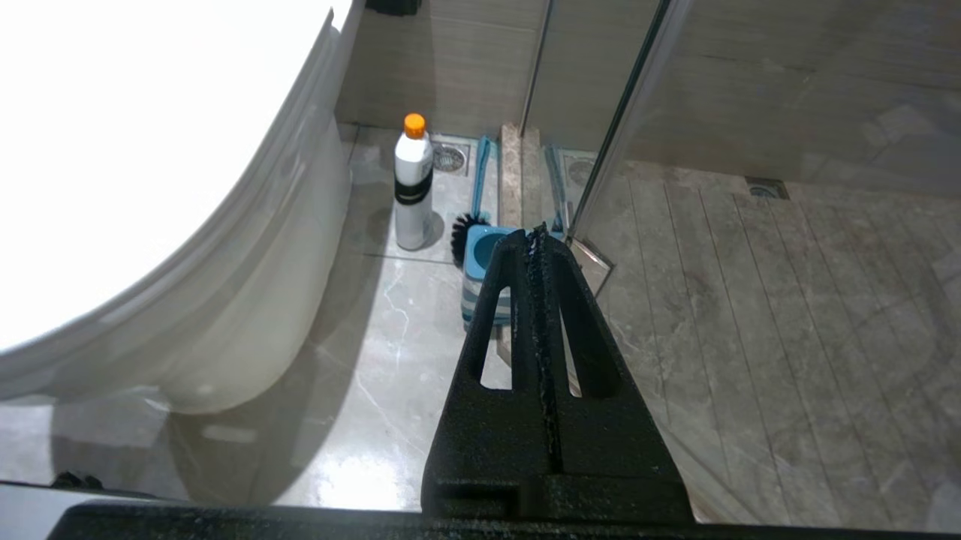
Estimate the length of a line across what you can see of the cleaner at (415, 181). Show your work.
Real size ≈ 6.3 cm
Edges: (394, 181), (432, 182)
Size in the image = √((432 − 394)² + (182 − 181)²) = 38 px
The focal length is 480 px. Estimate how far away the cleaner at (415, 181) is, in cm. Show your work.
Depth = focal length × real size / size in the image = 480 × 6.3 / 38 = 79.6 cm
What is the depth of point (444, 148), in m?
1.068
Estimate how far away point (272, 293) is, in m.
0.646
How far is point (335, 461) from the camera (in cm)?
68.8
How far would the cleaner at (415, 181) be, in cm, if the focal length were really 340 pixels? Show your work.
Depth = focal length × real size / size in the image = 340 × 6.3 / 38 = 56.4 cm
